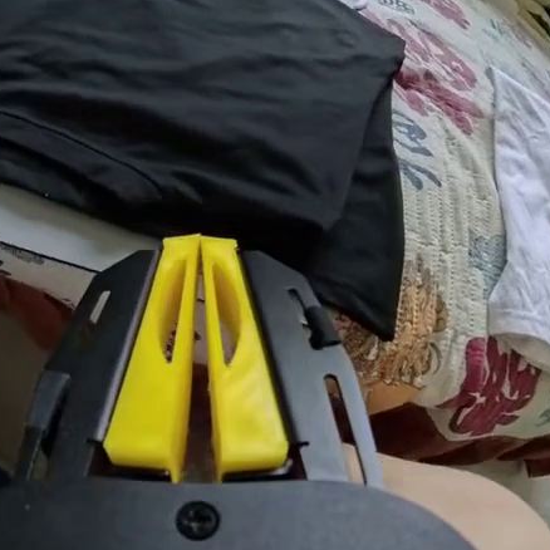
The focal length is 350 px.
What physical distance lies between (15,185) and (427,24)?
56.0 cm

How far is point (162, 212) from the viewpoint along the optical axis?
6.82 inches

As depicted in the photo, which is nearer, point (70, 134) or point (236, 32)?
point (70, 134)

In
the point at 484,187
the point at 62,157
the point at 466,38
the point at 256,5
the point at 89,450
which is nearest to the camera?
the point at 89,450

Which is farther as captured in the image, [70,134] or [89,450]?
[70,134]

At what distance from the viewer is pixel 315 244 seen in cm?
19.7

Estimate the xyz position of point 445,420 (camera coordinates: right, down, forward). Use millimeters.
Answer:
(157, 129, 294)

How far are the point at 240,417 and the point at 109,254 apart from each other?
12.7 centimetres

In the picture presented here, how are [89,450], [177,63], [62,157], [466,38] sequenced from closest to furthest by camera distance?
[89,450], [62,157], [177,63], [466,38]

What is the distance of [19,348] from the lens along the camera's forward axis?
0.48 meters

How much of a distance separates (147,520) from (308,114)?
0.23 meters

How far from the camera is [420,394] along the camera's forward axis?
0.847 feet

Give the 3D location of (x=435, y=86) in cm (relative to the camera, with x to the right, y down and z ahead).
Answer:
(19.3, -20.8, 35.7)

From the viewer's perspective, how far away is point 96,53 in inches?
7.28

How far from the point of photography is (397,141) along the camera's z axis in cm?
28.9

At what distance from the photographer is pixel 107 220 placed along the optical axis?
164 millimetres

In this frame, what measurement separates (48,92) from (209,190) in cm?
11.9

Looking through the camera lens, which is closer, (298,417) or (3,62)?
(298,417)

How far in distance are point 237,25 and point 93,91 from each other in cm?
13.2

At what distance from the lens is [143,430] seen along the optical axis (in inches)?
2.40

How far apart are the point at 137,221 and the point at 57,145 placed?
6.4 cm

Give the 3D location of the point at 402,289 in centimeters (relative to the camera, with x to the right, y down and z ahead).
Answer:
(9.0, 1.1, 24.4)

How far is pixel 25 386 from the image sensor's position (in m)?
0.47
